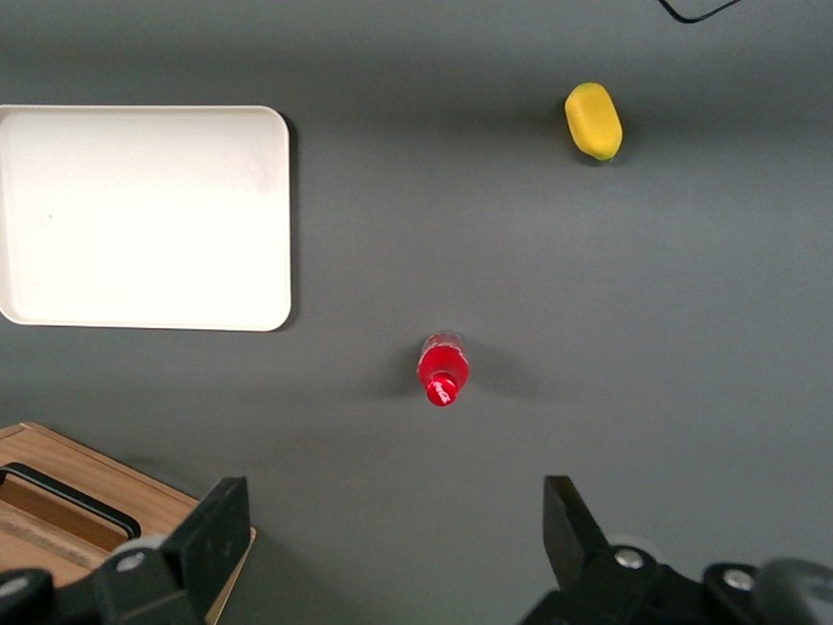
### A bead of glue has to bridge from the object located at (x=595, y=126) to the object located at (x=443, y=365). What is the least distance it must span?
24.8 cm.

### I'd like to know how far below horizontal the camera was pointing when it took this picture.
82 degrees.

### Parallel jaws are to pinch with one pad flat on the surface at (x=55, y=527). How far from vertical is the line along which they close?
82 degrees.

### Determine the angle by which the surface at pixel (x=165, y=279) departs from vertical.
90 degrees.

